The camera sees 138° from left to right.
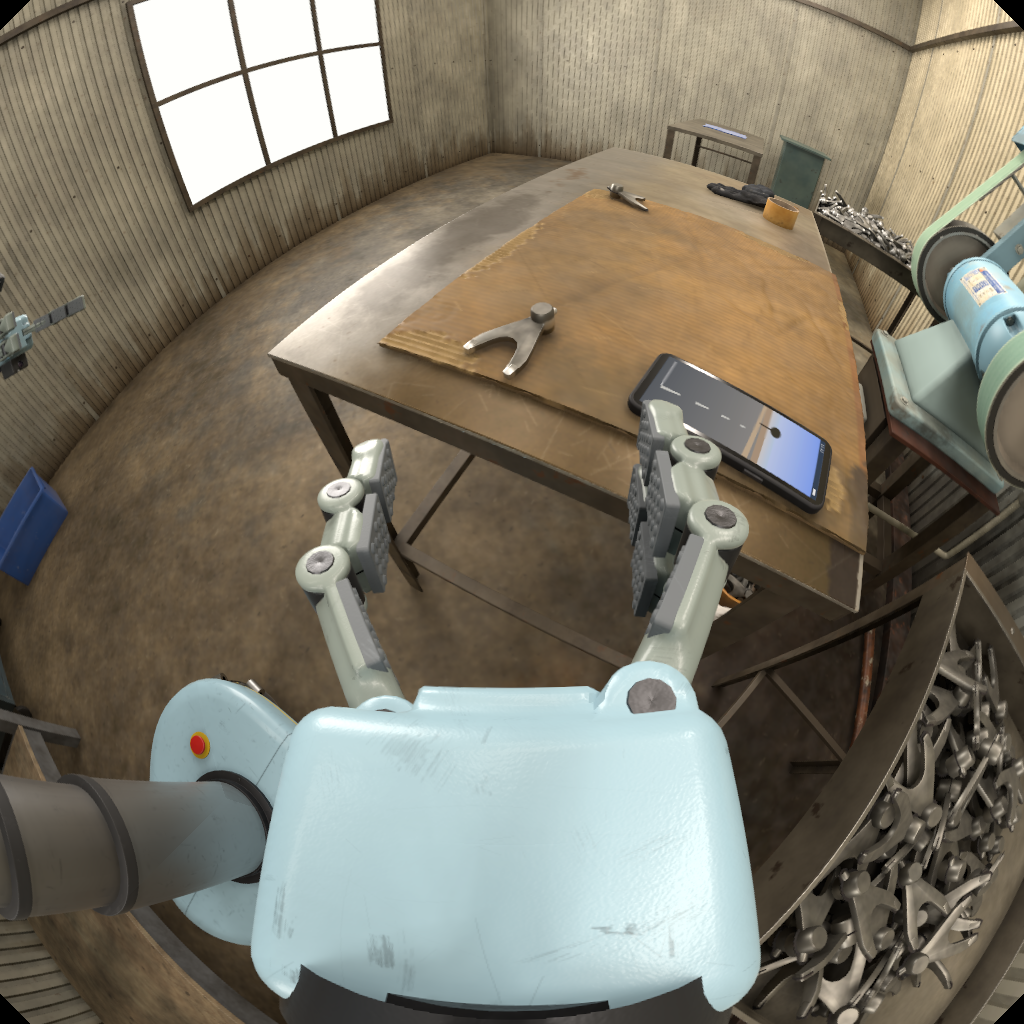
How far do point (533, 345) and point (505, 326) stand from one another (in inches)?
1.35

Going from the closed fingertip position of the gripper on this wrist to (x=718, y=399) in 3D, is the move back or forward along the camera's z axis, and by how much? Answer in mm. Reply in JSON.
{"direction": "forward", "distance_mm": 145}

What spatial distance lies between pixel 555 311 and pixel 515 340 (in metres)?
0.05

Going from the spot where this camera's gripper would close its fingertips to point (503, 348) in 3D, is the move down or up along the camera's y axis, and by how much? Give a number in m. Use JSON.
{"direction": "up", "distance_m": 0.118}

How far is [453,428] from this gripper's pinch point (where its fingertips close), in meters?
0.17

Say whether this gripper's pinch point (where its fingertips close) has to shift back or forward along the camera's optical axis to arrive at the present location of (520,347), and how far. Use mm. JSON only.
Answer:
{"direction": "forward", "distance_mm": 172}

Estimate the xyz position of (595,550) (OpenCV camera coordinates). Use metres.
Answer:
(0.192, 0.088, 0.958)

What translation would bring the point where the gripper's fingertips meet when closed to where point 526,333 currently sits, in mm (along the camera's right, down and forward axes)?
(11, -128, 178)

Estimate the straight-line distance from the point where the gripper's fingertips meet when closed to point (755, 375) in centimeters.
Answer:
29.9

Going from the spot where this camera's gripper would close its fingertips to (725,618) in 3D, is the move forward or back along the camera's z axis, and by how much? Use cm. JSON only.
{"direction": "forward", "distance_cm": 18.8}

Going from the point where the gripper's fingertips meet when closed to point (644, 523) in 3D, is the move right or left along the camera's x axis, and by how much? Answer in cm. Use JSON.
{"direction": "right", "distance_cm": 4.0}

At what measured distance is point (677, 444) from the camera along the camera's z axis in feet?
0.36

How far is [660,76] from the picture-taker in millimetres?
1756

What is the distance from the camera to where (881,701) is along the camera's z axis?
23.1 centimetres

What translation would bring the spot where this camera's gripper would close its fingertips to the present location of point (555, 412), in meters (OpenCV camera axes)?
(0.031, -0.056, 0.159)

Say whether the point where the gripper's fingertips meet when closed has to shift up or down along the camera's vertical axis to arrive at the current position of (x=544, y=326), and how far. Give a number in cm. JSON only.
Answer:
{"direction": "up", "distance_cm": 13.7}

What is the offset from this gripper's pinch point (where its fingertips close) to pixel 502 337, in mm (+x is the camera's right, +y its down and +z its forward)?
(-8, -126, 181)

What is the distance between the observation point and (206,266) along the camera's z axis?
4.912ft

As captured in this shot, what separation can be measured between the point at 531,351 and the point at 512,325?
0.118ft

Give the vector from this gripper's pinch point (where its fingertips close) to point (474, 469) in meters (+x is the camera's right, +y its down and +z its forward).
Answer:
(-0.096, -0.092, 0.930)
